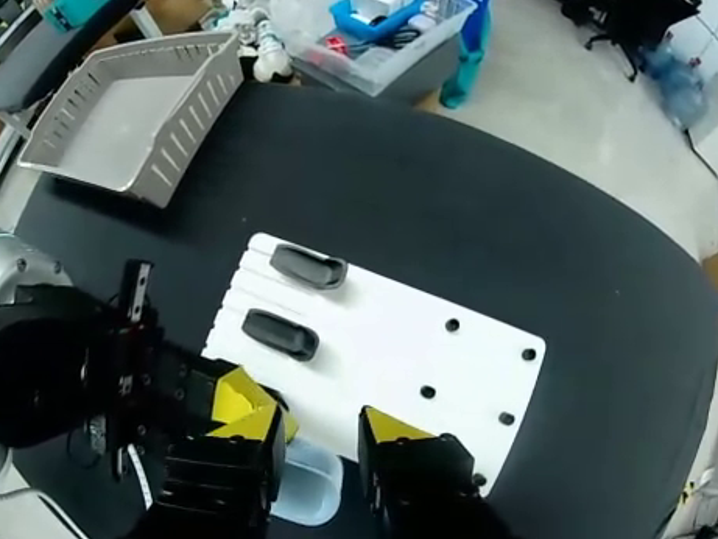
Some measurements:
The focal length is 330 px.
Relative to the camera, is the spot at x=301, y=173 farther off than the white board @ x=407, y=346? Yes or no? yes
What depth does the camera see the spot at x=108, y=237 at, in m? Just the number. 0.321
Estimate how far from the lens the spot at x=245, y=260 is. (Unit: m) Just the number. 0.298
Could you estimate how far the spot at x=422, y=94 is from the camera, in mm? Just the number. 640
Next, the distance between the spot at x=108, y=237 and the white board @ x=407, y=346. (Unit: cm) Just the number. 37.1
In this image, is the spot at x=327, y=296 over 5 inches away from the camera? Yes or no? yes
